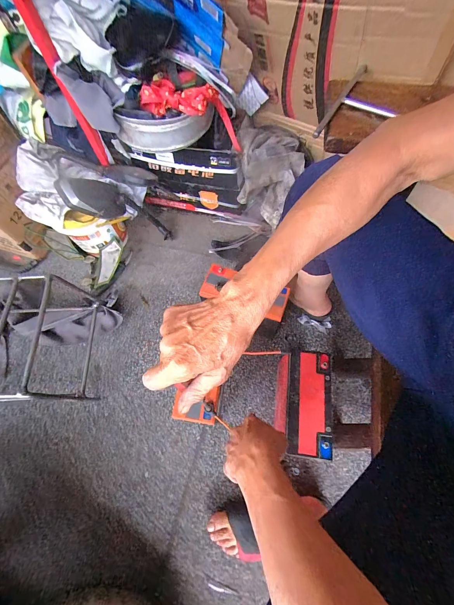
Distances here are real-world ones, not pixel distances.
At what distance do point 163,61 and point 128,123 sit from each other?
152mm

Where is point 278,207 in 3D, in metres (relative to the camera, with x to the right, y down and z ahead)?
(0.140, -0.260, 0.727)

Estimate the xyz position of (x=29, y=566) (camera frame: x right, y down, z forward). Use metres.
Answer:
(-0.389, 0.520, 0.524)

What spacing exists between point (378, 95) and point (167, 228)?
1.969 ft

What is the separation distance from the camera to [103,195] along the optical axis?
0.655 m

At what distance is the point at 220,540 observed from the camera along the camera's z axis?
1.664 ft

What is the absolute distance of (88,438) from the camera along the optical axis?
2.053ft

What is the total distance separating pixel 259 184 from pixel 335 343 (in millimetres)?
448

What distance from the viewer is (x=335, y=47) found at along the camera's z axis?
436 mm

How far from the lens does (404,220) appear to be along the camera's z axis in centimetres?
34.8

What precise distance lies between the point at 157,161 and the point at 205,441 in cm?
72.6

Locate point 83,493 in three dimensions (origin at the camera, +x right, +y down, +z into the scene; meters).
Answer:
(-0.316, 0.421, 0.583)

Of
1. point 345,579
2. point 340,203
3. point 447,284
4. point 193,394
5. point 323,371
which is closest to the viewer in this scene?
point 345,579

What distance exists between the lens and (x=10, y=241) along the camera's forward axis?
0.750 meters

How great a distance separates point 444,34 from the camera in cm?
37.9

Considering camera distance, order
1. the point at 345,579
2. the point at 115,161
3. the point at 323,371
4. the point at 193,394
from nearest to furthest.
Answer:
the point at 345,579 < the point at 193,394 < the point at 323,371 < the point at 115,161

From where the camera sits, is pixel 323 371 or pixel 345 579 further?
pixel 323 371

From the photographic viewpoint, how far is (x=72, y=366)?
0.696 meters

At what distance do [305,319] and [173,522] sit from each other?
540mm

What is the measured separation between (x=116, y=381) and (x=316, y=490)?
520mm

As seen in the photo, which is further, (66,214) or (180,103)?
(66,214)

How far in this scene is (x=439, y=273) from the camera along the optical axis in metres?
0.362

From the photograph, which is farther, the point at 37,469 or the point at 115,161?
the point at 115,161
